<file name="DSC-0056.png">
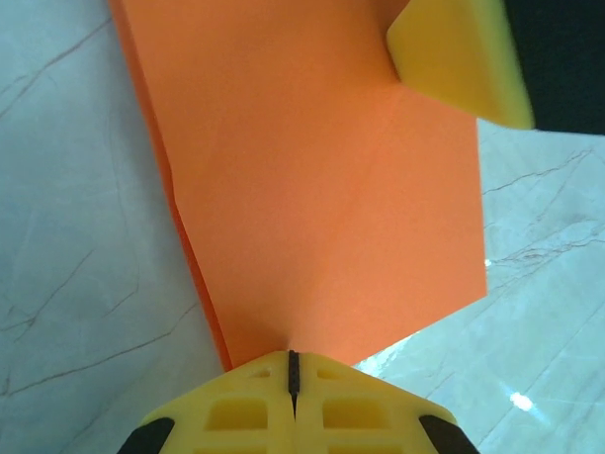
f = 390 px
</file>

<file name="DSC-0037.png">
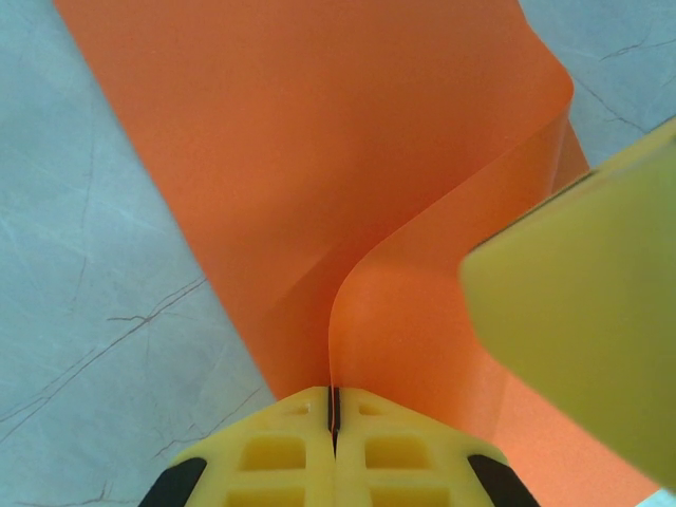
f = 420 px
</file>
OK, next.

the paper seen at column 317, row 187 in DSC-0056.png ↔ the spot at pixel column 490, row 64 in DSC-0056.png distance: 4.3 centimetres
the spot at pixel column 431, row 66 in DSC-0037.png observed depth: 9.6 centimetres
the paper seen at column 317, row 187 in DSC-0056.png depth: 9.4 centimetres
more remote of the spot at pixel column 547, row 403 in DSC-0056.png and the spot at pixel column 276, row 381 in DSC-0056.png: the spot at pixel column 547, row 403 in DSC-0056.png
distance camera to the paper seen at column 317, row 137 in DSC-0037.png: 9.2 centimetres
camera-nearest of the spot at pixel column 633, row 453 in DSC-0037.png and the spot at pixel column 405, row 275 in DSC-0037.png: the spot at pixel column 633, row 453 in DSC-0037.png
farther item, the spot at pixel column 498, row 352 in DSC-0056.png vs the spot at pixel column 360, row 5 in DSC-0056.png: the spot at pixel column 498, row 352 in DSC-0056.png
